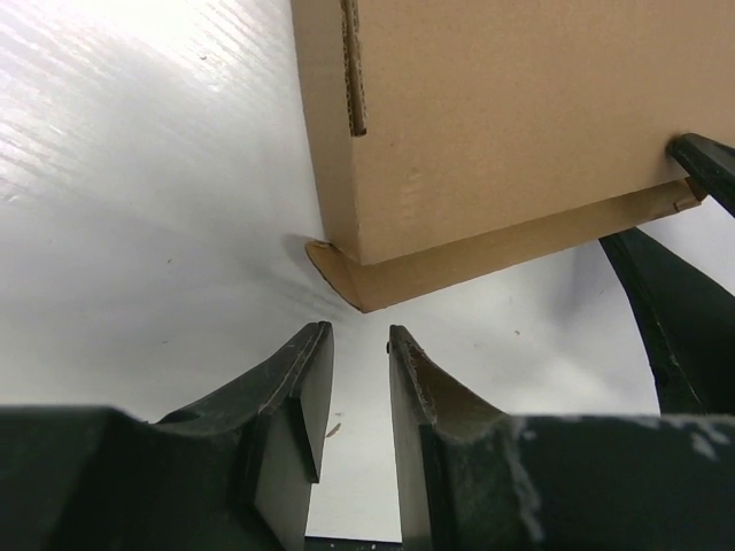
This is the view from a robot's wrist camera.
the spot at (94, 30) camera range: 12 cm
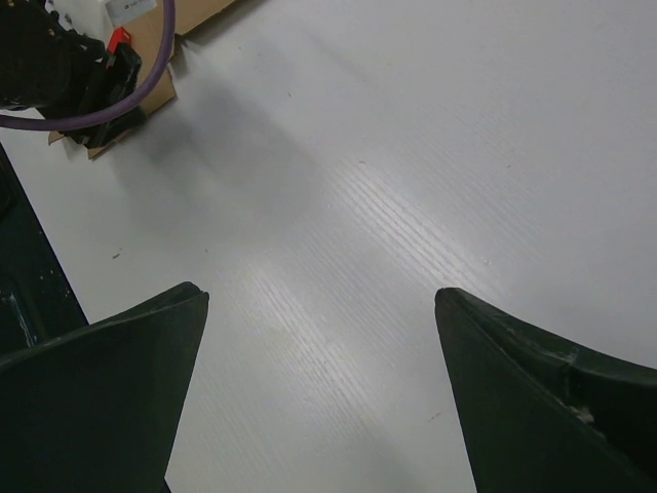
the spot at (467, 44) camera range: 34 cm
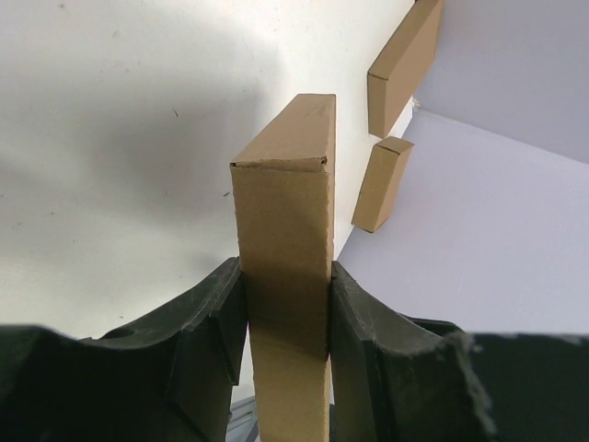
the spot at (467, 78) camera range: 71 cm
